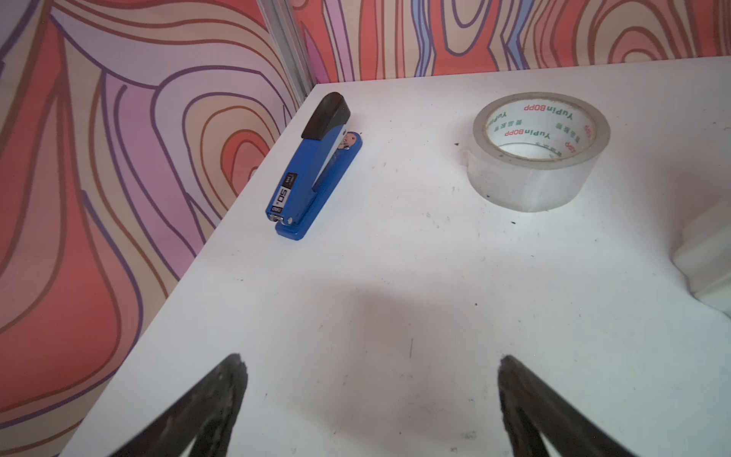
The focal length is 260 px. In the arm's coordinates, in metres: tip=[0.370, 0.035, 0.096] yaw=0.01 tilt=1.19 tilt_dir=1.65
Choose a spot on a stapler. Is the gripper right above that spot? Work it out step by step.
Stapler: at (312, 170)
Spot straight below the gripper: (390, 406)
Gap right in the image ≈ -0.061 m
Gap up in the image ≈ 0.180 m
Image right, in the arm's axes = (cos(yaw), sin(yaw)) = (cos(0.01), sin(0.01)) = (1.000, 0.010)
Image up, in the arm's axes = (-sin(yaw), cos(yaw)) = (-0.010, 1.000)
Move = gap right × image right + gap up × image up = -0.061 × (1.000, 0.010) + 0.180 × (-0.010, 1.000) = (-0.063, 0.179) m
Goal = tip + move = (0.370, 0.035) + (-0.063, 0.179) = (0.307, 0.214) m
Distance to move = √((-0.063)² + 0.179²) = 0.190 m
Lined up (within 0.02 m)? 0.190 ≥ 0.02, so no
